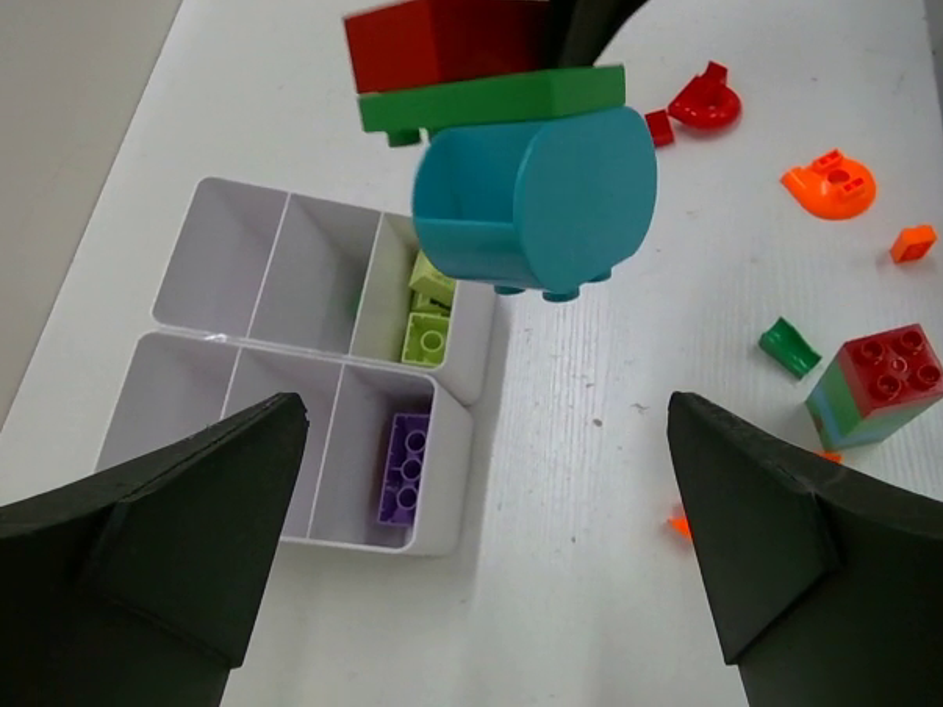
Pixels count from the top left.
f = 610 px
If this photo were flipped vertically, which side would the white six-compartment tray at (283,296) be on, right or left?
Left.
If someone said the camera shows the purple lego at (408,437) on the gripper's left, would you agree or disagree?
Agree.
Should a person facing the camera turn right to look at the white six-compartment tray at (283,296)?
Yes.
